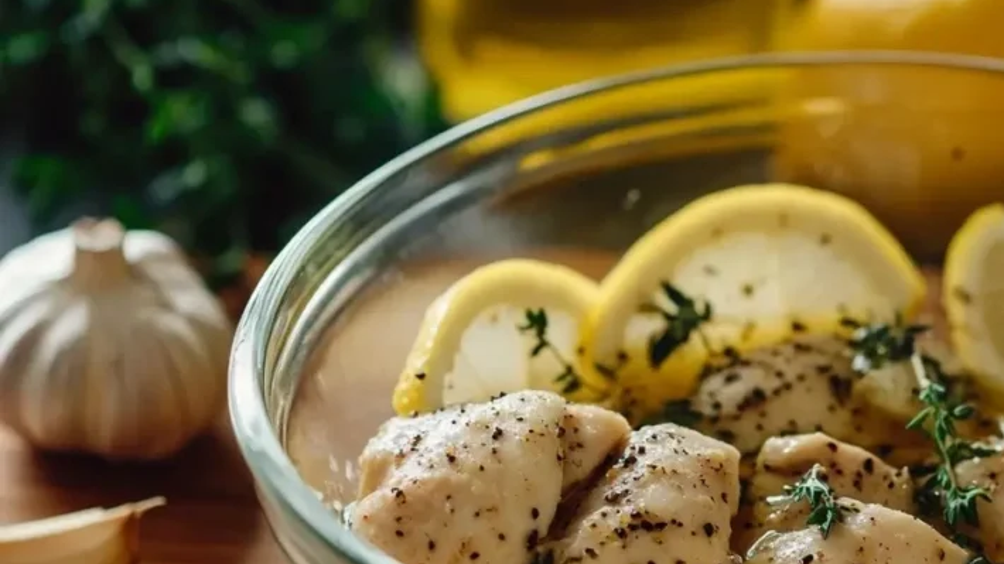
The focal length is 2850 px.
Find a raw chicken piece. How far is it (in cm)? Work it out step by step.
Pixel: (478, 482)
Opposite edges: (357, 532), (625, 421)
Apparent span = sqrt((625 - 357)^2 + (532 - 421)^2) = 290 px
Real span: about 4.3 cm
Depth = focal length * real span / apparent span = 2850 * 4.3 / 290 = 42.3 cm
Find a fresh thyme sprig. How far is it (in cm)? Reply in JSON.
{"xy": [953, 491], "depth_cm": 44.5}
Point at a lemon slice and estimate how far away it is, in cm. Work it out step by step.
Pixel: (747, 283)
Opposite edges: (591, 330), (898, 242)
Apparent span = sqrt((898 - 591)^2 + (330 - 242)^2) = 319 px
Real span: about 5.4 cm
Depth = focal length * real span / apparent span = 2850 * 5.4 / 319 = 48.2 cm
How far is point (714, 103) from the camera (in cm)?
50.8
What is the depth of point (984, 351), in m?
0.483
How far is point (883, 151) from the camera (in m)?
0.512
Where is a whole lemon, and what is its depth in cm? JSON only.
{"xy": [979, 10], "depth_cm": 54.7}
